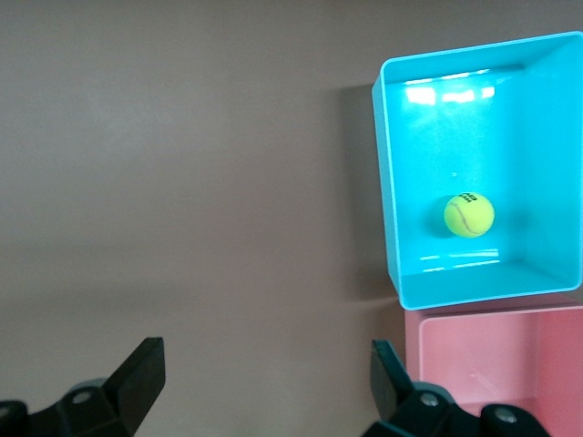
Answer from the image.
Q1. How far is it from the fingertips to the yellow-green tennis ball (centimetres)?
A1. Around 41.3cm

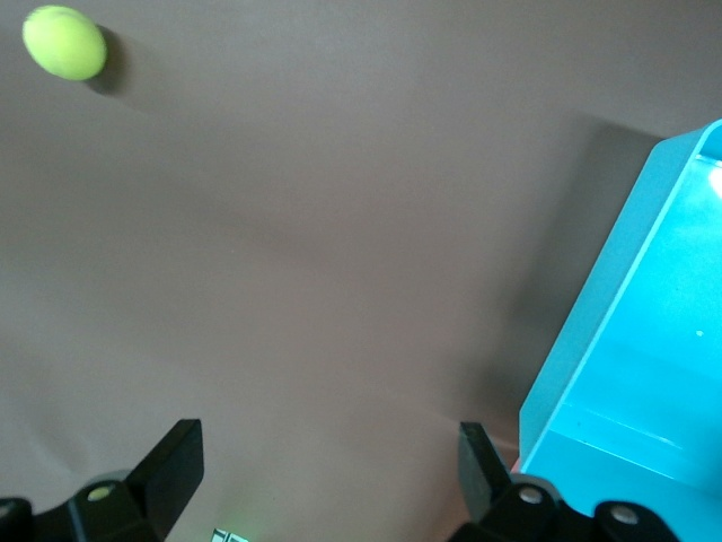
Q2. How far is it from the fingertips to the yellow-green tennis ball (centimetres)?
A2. Around 44.6cm

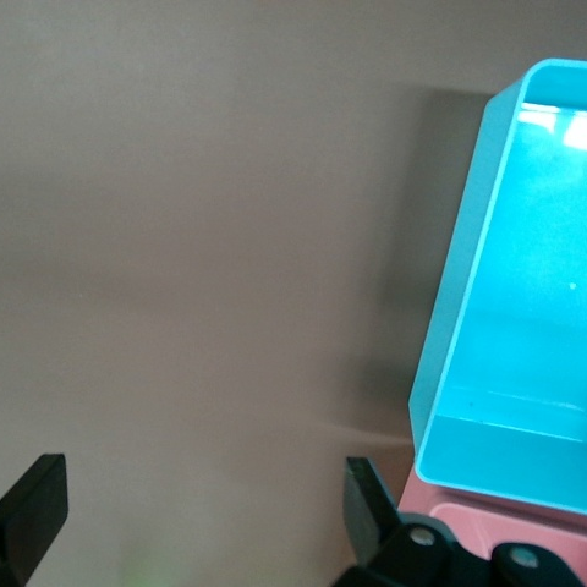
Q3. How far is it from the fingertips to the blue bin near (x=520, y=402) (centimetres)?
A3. Around 41.2cm

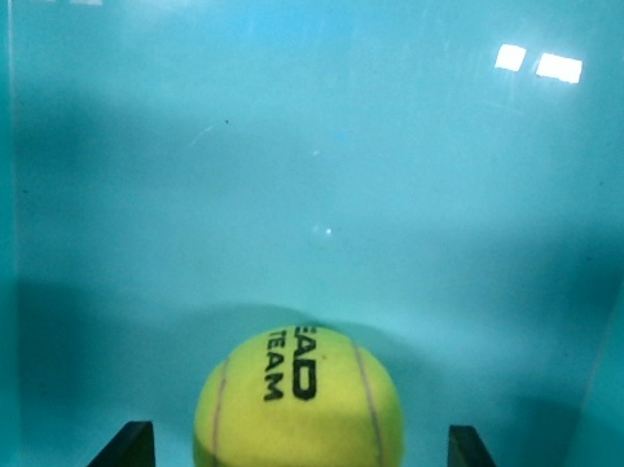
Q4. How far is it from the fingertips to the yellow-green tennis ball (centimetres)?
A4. Around 3.5cm

